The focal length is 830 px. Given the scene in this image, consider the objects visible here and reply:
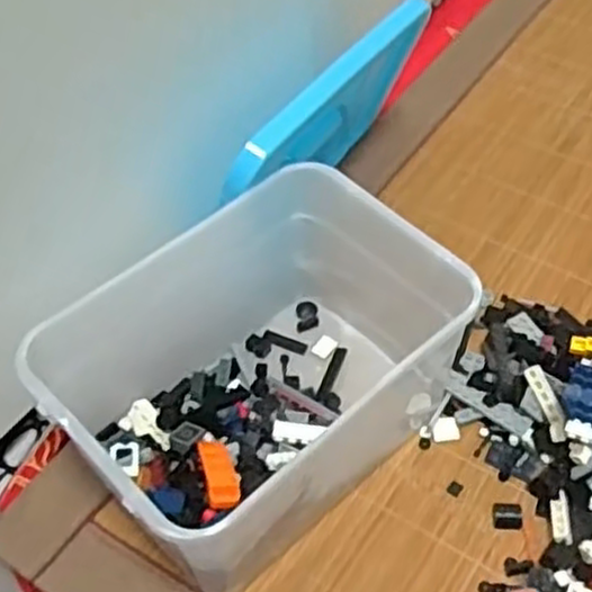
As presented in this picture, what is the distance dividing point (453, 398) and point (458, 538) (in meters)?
0.093

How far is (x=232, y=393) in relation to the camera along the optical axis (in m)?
0.536

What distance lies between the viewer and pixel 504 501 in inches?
19.13

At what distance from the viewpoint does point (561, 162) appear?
26.65 inches

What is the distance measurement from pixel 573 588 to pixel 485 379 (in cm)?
14.3

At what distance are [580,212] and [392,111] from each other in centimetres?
18.4

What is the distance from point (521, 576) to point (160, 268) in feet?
0.881

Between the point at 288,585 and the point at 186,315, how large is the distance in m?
0.174

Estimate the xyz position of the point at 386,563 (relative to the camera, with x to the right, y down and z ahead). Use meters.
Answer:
(0.052, 0.154, 0.469)

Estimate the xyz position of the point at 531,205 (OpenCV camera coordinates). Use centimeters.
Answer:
(18.4, -7.1, 64.5)

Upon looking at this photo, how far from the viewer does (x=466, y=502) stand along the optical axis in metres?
0.488

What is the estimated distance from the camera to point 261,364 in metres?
0.560

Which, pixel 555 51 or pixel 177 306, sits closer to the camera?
pixel 177 306

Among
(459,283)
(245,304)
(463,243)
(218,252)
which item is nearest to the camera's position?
(459,283)

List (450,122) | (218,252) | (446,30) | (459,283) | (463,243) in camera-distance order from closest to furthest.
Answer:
1. (459,283)
2. (218,252)
3. (463,243)
4. (450,122)
5. (446,30)

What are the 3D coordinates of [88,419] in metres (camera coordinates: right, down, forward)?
(-0.124, 0.074, 0.505)

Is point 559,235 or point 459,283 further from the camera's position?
point 559,235

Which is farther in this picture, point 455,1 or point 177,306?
point 455,1

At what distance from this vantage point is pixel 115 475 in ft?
1.264

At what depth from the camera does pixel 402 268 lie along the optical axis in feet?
1.594

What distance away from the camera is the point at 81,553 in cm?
48.4

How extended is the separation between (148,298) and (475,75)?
41.7 cm

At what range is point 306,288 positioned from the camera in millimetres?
590
